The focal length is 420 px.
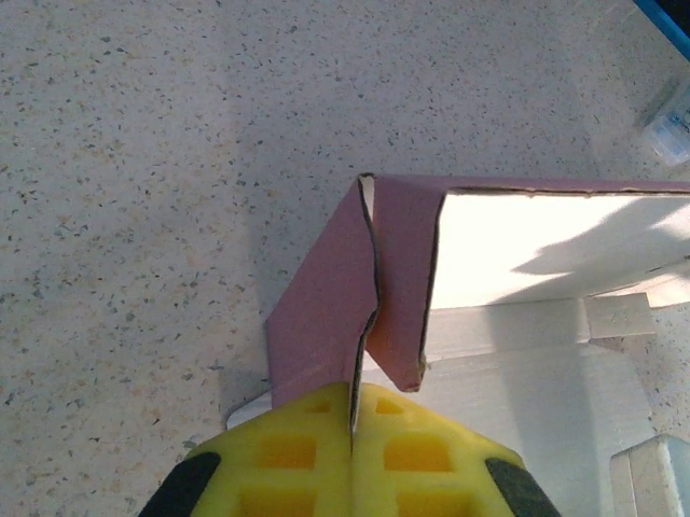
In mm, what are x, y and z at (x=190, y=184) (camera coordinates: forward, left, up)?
(207, 76, 36)

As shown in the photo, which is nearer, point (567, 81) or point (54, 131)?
point (54, 131)

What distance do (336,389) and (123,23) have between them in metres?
0.240

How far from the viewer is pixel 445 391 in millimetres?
211

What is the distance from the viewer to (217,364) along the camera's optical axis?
0.596 feet

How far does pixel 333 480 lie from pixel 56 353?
0.155 meters

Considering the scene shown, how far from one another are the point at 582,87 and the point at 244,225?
320 millimetres

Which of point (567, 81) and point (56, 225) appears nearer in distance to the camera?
point (56, 225)

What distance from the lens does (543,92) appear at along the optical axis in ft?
1.094

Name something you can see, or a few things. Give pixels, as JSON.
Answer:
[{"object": "white inner wall", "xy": [539, 249]}]

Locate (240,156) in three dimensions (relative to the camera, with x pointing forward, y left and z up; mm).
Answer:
(221, 55, 53)

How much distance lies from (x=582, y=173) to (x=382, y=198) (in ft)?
0.958

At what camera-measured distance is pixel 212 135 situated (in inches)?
8.68

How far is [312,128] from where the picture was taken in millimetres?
243

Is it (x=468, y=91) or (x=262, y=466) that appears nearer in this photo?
(x=262, y=466)

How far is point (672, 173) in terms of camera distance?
1.159 feet

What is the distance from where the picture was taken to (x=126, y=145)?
0.203 meters

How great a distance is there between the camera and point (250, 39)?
0.252 metres
